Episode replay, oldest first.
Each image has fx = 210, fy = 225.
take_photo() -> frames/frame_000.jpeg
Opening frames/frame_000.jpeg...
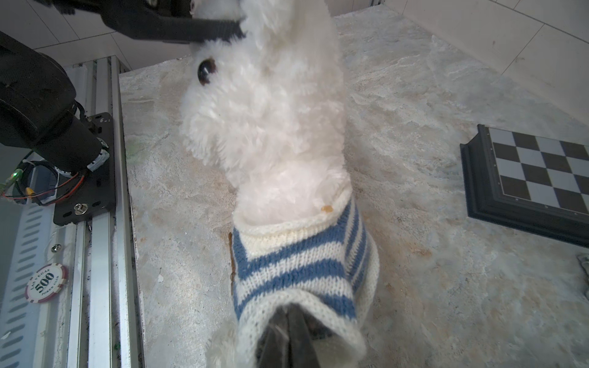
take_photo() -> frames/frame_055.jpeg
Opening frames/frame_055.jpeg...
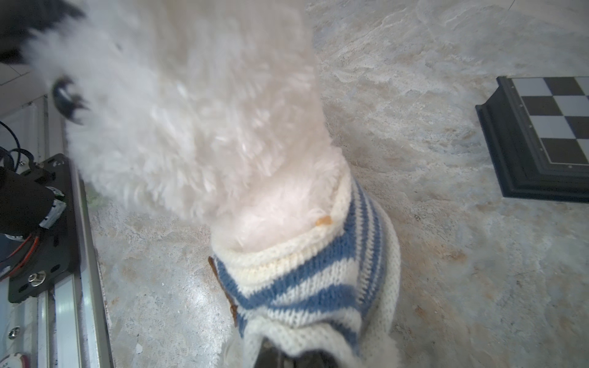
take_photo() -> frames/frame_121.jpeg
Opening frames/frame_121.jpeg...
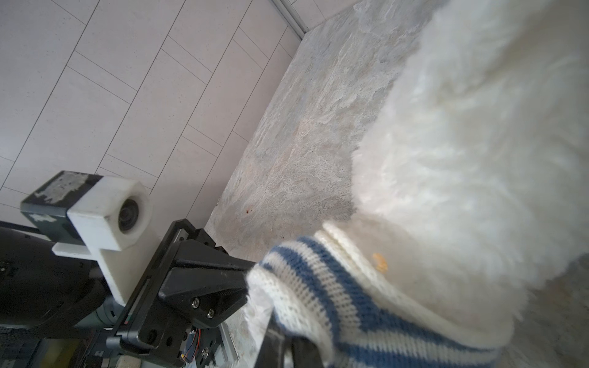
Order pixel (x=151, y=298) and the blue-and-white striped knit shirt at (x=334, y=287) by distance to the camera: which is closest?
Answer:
Depth-wise, of pixel (x=151, y=298) and the blue-and-white striped knit shirt at (x=334, y=287), the nearer is the blue-and-white striped knit shirt at (x=334, y=287).
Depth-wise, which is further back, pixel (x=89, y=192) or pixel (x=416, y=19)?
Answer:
Looking at pixel (x=89, y=192) and pixel (x=416, y=19), the one further back is pixel (x=416, y=19).
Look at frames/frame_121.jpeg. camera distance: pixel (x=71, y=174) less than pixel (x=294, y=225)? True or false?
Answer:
true
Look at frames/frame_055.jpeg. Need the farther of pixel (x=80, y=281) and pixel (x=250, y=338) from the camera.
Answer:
Checking pixel (x=80, y=281) against pixel (x=250, y=338), the farther from the camera turns out to be pixel (x=80, y=281).
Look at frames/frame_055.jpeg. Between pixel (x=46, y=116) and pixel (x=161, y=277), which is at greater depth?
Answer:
For pixel (x=46, y=116) versus pixel (x=161, y=277), the deeper object is pixel (x=46, y=116).
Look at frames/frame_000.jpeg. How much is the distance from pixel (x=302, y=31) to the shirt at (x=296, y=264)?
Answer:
Going straight from pixel (x=302, y=31) to the shirt at (x=296, y=264) covers 119 millimeters.
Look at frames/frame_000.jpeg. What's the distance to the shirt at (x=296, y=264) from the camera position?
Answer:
Measured from the camera, the shirt at (x=296, y=264) is 101 millimeters away.
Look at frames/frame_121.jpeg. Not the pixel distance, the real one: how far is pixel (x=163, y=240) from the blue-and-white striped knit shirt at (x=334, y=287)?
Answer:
Measured point to point, pixel (x=163, y=240) and the blue-and-white striped knit shirt at (x=334, y=287) are 166 millimeters apart.
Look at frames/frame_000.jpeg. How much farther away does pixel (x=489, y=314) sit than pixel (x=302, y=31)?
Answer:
With pixel (x=302, y=31) set to zero depth, pixel (x=489, y=314) sits at 101 millimeters.
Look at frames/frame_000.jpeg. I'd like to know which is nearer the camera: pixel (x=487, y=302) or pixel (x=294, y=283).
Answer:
Comparing how far pixel (x=487, y=302) and pixel (x=294, y=283) are from the camera, the nearer is pixel (x=294, y=283).
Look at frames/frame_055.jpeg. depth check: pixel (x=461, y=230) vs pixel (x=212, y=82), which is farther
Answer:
Between pixel (x=461, y=230) and pixel (x=212, y=82), the object deeper in the scene is pixel (x=461, y=230).
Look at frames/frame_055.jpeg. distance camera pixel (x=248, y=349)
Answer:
The range from the camera to pixel (x=248, y=349) is 74 millimeters.
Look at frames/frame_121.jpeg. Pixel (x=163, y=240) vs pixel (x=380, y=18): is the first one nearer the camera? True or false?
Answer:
true
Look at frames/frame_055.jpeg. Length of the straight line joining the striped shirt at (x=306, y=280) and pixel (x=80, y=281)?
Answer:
As the crow flies, the striped shirt at (x=306, y=280) to pixel (x=80, y=281) is 301 millimeters.
